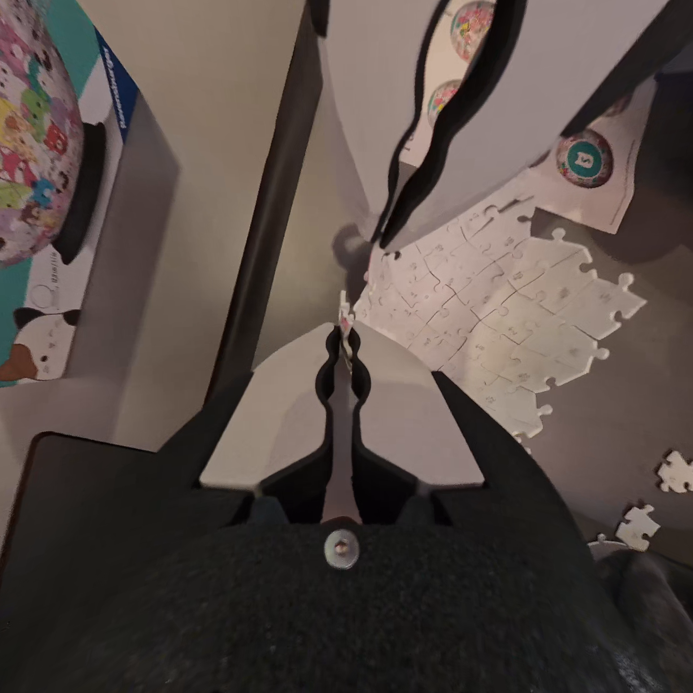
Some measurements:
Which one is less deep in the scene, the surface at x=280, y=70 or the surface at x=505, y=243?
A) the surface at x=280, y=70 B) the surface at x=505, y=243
B) the surface at x=505, y=243
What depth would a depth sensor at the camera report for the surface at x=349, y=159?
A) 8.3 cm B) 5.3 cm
A) 8.3 cm
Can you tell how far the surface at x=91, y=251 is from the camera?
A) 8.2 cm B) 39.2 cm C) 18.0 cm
C) 18.0 cm
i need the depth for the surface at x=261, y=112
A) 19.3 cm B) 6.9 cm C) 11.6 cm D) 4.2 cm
A) 19.3 cm
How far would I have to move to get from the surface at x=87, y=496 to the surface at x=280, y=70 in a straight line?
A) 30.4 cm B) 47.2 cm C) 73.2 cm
A) 30.4 cm
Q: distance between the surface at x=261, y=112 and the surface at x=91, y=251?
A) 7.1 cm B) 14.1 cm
B) 14.1 cm
